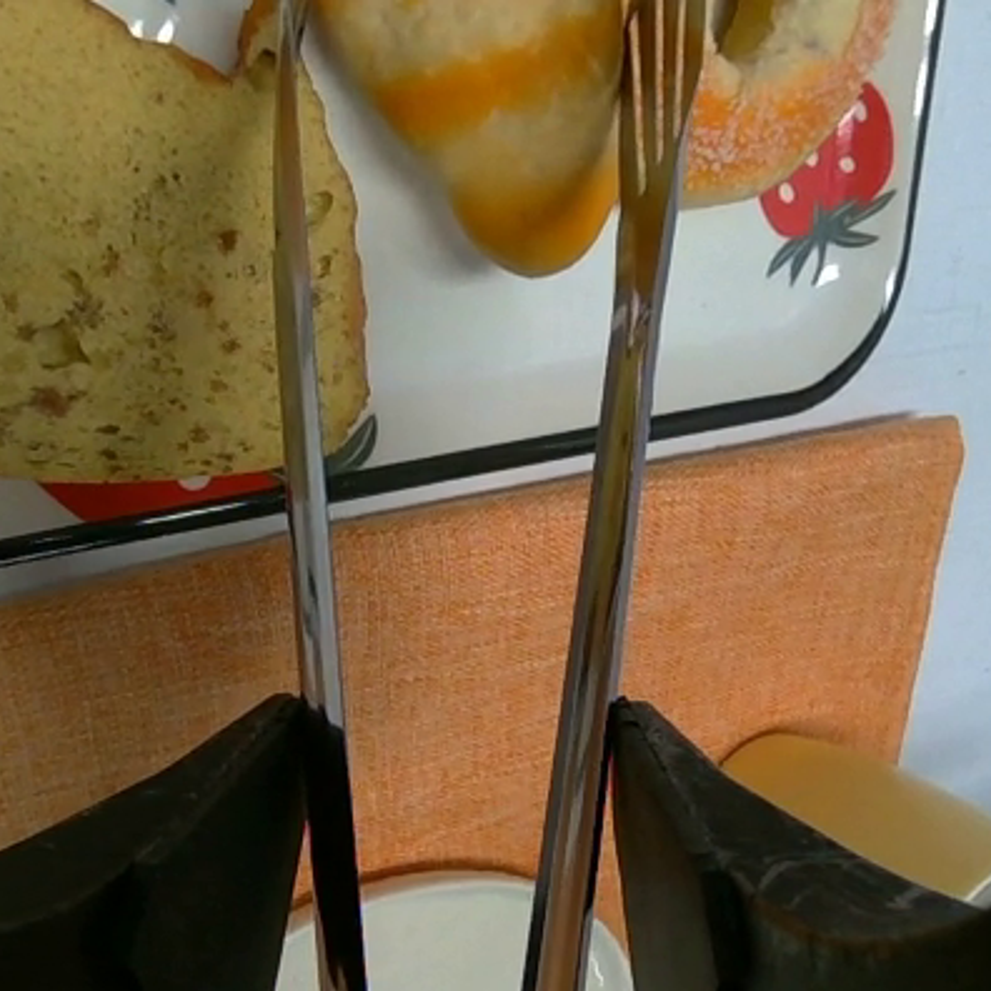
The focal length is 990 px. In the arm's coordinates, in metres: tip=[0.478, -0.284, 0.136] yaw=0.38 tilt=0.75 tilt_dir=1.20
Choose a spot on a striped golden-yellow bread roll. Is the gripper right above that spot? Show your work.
Striped golden-yellow bread roll: pixel (489, 101)
Going straight down, the gripper lands at: (237, 544)
Gap right in the image: about 0.045 m
Gap up in the image: about 0.093 m
Image right, in the arm's axes = (cos(yaw), sin(yaw)) = (cos(0.38), sin(0.38)) = (0.929, 0.371)
Image up, in the arm's axes = (-sin(yaw), cos(yaw)) = (-0.371, 0.929)
Move = gap right * image right + gap up * image up = 0.045 * (0.929, 0.371) + 0.093 * (-0.371, 0.929) = (0.007, 0.103) m
Goal = tip + move = (0.478, -0.284) + (0.007, 0.103) = (0.485, -0.181) m
Length of the move = sqrt(0.007^2 + 0.103^2) = 0.103 m
Lined up (within 0.02 m)? 0.103 >= 0.02, so no
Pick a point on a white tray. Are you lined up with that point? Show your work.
White tray: pixel (466, 376)
Going straight down, the gripper lands at: (237, 544)
Gap right in the image: about 0.063 m
Gap up in the image: about 0.035 m
Image right, in the arm's axes = (cos(yaw), sin(yaw)) = (cos(0.38), sin(0.38)) = (0.929, 0.371)
Image up, in the arm's axes = (-sin(yaw), cos(yaw)) = (-0.371, 0.929)
Move = gap right * image right + gap up * image up = 0.063 * (0.929, 0.371) + 0.035 * (-0.371, 0.929) = (0.046, 0.056) m
Goal = tip + move = (0.478, -0.284) + (0.046, 0.056) = (0.524, -0.228) m
Length of the move = sqrt(0.046^2 + 0.056^2) = 0.072 m
Lined up (within 0.02 m)? 0.072 >= 0.02, so no
